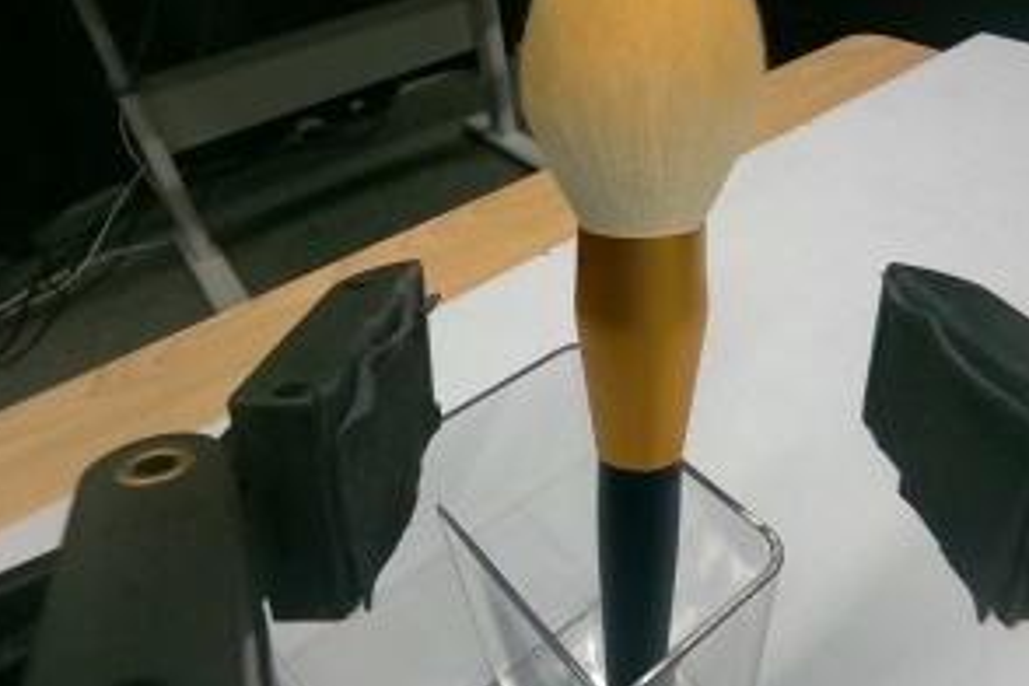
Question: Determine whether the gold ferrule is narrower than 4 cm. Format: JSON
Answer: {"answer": true}

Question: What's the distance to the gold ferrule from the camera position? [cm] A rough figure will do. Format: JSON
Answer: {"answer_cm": 13}

